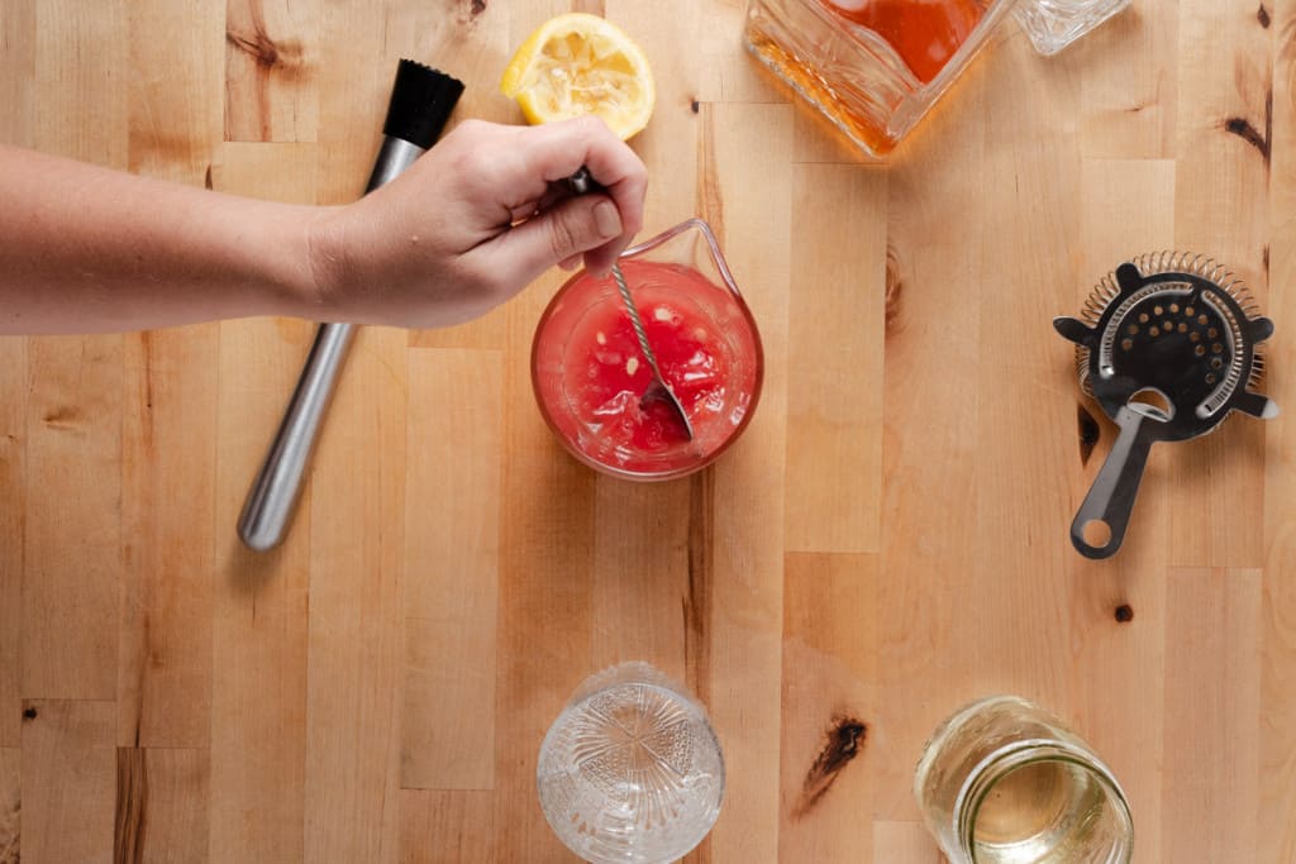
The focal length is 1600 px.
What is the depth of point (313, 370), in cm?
70.9
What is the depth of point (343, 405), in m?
0.72
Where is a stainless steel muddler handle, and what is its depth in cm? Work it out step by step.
Pixel: (332, 339)
Opposite edges: (255, 549), (429, 67)
Size in the image = √((429 − 255)² + (549 − 67)²) = 512 px
Actual size ≈ 22.7 cm
Distance = focal length × actual size ÷ size in the image = 1600 × 22.7 ÷ 512 = 70.9 cm
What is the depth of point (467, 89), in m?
0.71
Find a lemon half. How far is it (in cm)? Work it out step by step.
Pixel: (581, 74)
Opposite edges: (510, 60), (656, 91)
Size in the image = √((656 − 510)² + (91 − 60)²) = 149 px
Actual size ≈ 6.5 cm
Distance = focal length × actual size ÷ size in the image = 1600 × 6.5 ÷ 149 = 69.8 cm
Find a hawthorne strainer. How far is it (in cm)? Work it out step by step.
Pixel: (1159, 372)
Opposite edges: (1085, 555), (1206, 258)
Size in the image = √((1206 − 1085)² + (555 − 258)²) = 321 px
Actual size ≈ 14.2 cm
Distance = focal length × actual size ÷ size in the image = 1600 × 14.2 ÷ 321 = 70.8 cm
